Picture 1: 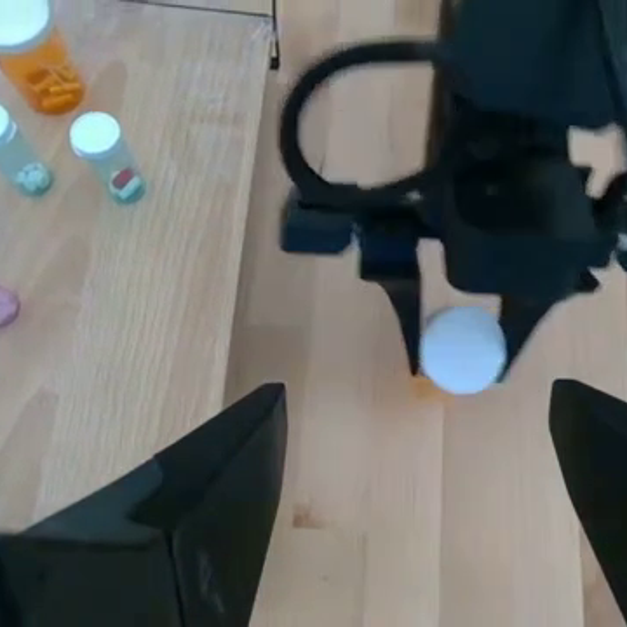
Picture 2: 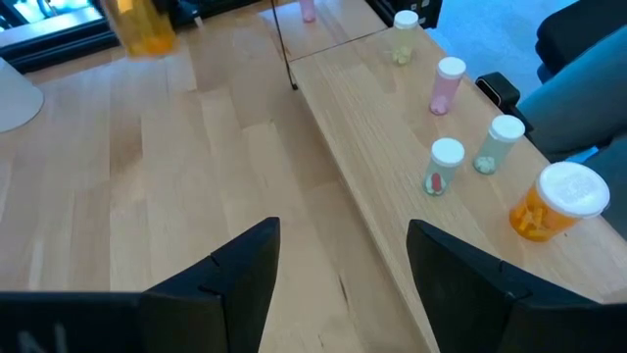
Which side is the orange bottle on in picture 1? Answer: left
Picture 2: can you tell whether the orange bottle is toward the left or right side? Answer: right
